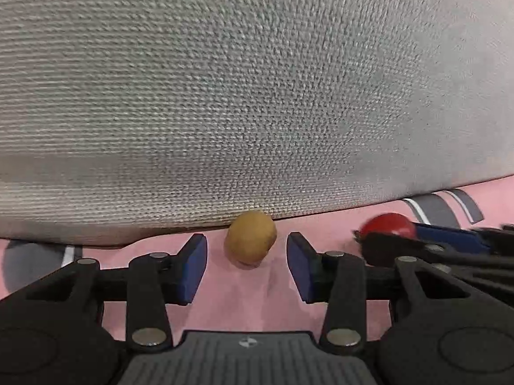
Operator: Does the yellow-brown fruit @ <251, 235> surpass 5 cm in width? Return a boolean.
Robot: False
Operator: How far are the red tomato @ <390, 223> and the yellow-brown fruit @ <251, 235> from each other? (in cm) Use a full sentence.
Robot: The actual distance between the red tomato @ <390, 223> and the yellow-brown fruit @ <251, 235> is close to 7.3 cm.
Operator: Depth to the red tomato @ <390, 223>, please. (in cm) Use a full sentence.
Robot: Measured from the camera, the red tomato @ <390, 223> is 16.3 cm away.
